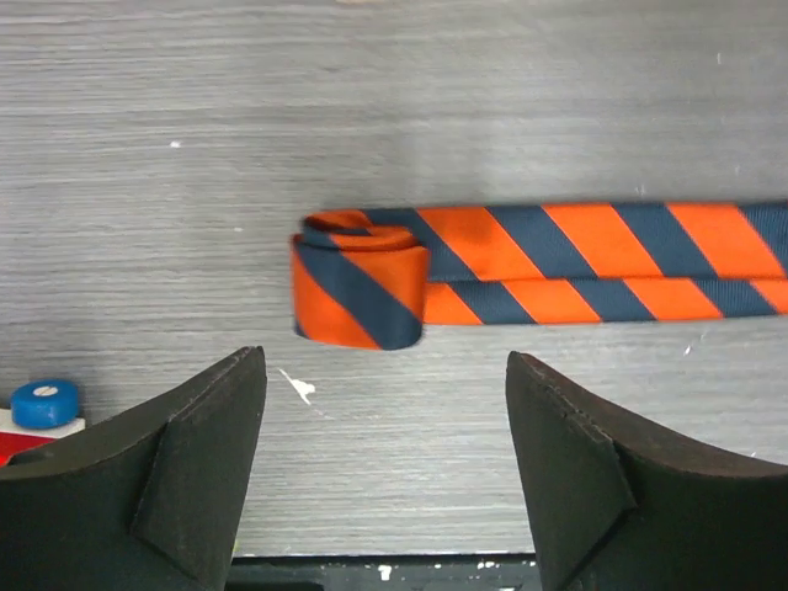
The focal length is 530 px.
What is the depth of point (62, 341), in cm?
25.7
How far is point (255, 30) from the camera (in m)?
0.224
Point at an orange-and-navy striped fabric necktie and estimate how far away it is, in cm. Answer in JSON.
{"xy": [398, 270], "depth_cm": 20.3}
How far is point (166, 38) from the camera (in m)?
0.224
